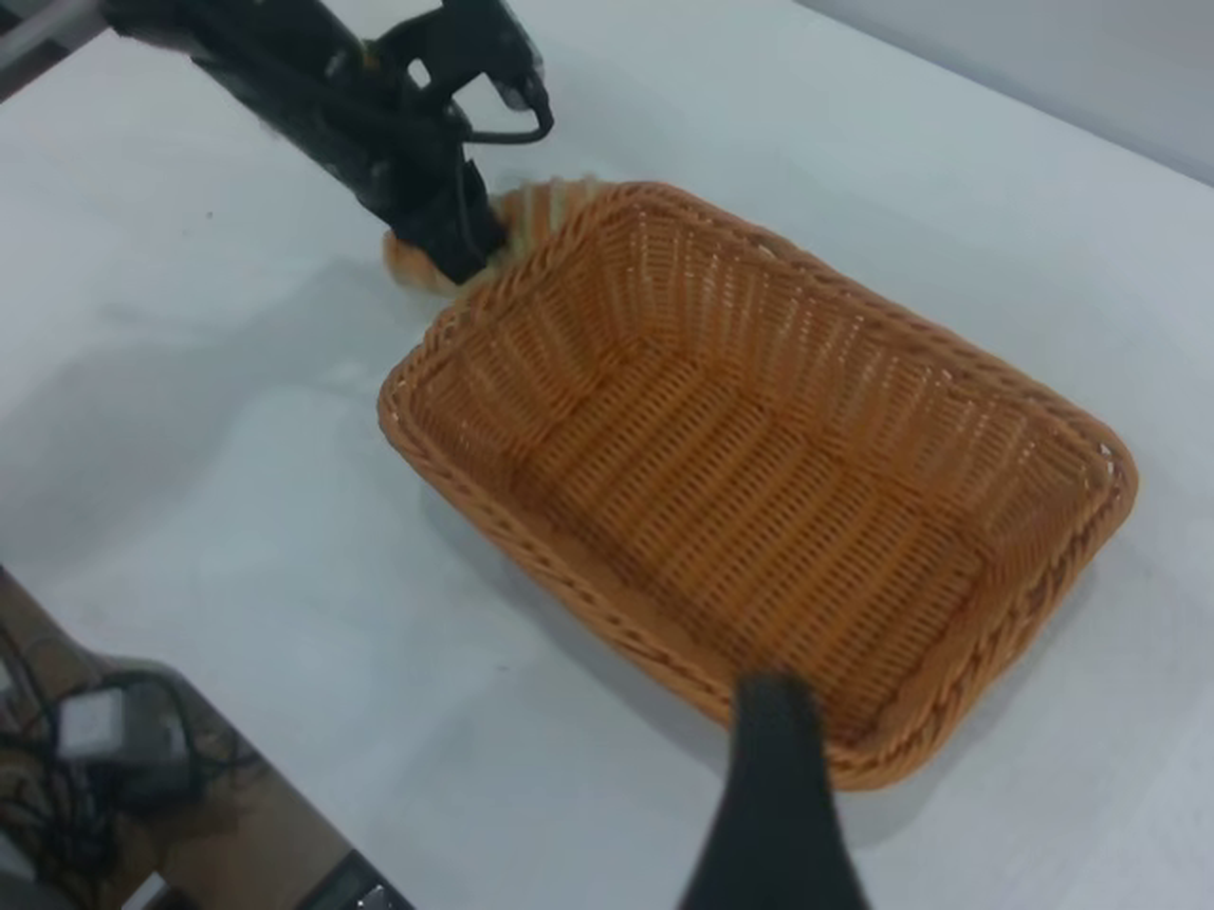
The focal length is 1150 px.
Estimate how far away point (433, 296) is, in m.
0.68
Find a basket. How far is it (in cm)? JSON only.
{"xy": [759, 457], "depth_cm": 57.9}
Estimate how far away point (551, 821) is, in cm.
51.5
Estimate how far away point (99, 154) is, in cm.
77.5
